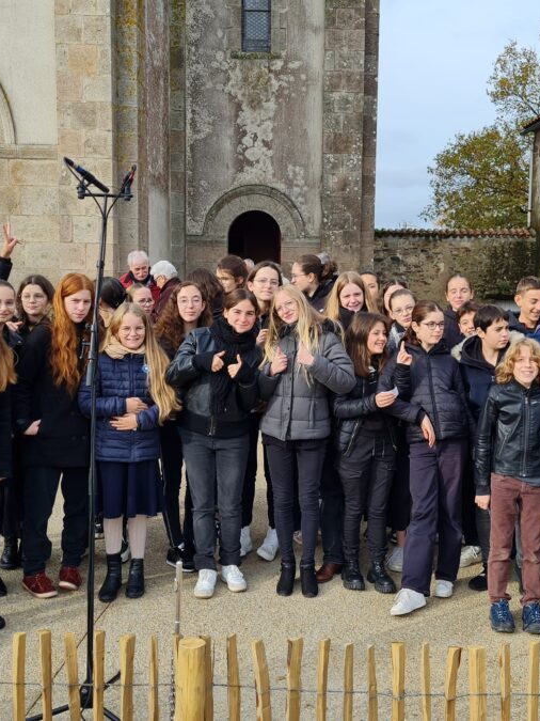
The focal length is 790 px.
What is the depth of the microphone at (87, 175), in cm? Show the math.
Edge pixels: (63, 160), (108, 192)
True span parallel to the image plane ≈ 23.4 cm
Span in the image = √((108 − 63)² + (192 − 160)²) = 55 px
Depth = focal length × true span ÷ span in the image = 790 × 23.4 ÷ 55 = 336.1 cm
